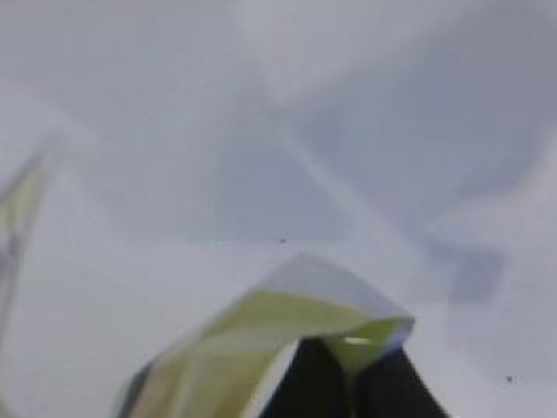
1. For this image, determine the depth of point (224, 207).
about 15.0 centimetres
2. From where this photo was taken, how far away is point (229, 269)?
about 15.6 centimetres
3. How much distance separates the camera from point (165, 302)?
about 16.2 centimetres
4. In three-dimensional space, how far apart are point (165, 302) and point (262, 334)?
about 2.1 centimetres
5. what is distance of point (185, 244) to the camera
about 15.5 centimetres
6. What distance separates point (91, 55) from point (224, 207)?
about 3.7 centimetres
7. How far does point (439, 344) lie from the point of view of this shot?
about 15.8 centimetres
